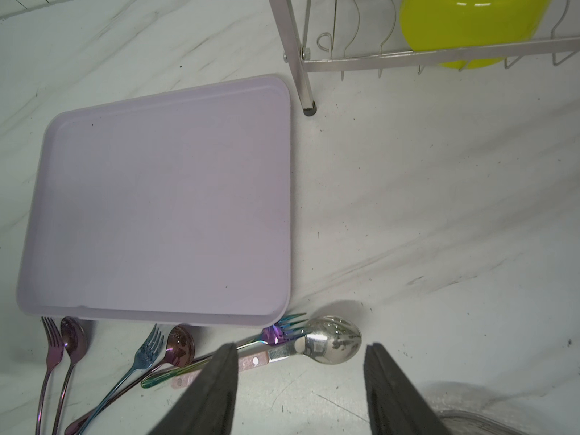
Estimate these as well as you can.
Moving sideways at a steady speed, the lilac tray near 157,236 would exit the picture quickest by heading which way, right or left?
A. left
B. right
A

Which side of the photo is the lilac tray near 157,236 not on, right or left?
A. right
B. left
A

